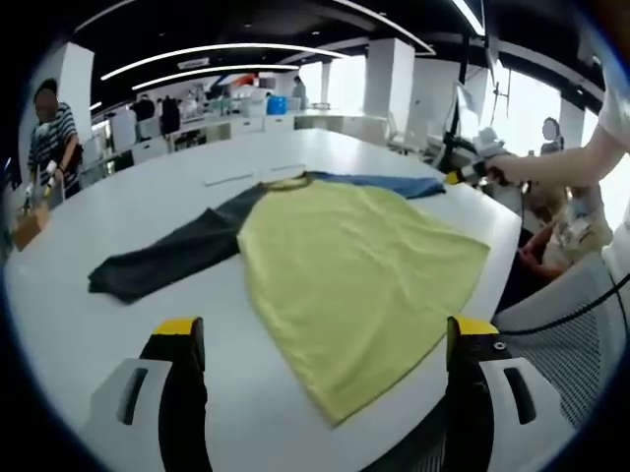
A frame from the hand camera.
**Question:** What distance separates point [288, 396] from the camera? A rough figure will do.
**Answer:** around 131 millimeters

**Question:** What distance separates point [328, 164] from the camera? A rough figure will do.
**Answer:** around 594 millimeters

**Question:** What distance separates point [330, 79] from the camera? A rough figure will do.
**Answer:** around 4807 millimeters

